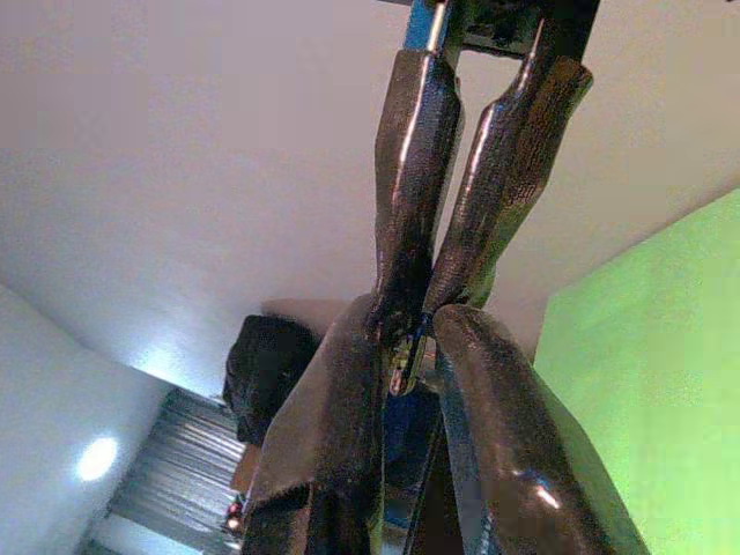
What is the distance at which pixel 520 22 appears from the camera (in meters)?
0.10

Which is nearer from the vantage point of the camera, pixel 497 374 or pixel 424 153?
pixel 497 374

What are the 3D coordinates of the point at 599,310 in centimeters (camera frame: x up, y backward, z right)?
(-3.5, -63.1, 30.6)

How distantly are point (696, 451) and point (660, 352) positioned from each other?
11.9 cm

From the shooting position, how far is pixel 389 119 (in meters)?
0.10

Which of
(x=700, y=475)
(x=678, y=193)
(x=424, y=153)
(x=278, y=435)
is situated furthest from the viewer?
(x=678, y=193)

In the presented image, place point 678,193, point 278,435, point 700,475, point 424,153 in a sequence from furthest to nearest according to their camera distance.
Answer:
point 678,193 → point 700,475 → point 424,153 → point 278,435

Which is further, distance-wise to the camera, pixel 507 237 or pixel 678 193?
pixel 678 193

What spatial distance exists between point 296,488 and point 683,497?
1.460 ft

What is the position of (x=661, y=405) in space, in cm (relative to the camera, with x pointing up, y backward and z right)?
(-11.6, -44.9, 27.8)

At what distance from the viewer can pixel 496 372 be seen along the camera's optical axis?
6.9 cm

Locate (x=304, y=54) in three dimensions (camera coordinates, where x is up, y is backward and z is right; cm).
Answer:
(26.1, -52.8, -7.7)

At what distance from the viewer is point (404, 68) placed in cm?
9.9

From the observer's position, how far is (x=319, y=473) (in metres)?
0.06

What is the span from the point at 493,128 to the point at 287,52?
512 millimetres

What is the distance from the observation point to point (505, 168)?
3.66 inches

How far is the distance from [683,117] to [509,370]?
50.8 cm

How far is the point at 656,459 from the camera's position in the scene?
0.43 metres

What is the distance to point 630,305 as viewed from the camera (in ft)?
1.87

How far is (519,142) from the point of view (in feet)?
0.31

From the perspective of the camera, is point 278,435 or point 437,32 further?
point 437,32

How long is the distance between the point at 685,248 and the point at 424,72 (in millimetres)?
543

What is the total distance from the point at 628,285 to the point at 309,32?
0.49 metres
